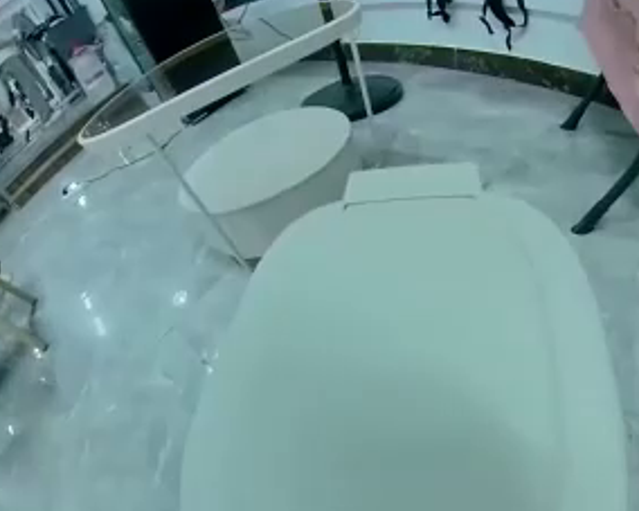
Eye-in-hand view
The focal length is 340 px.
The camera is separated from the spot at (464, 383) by 12.8 centimetres.
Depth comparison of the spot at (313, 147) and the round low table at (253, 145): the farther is the round low table at (253, 145).
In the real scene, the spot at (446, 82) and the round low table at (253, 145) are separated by 90.5 centimetres, point to point.
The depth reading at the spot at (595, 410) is 10.6 centimetres.
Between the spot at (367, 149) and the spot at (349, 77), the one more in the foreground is the spot at (367, 149).
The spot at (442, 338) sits 14.3 centimetres from the camera.
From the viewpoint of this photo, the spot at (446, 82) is 135.5 centimetres away.
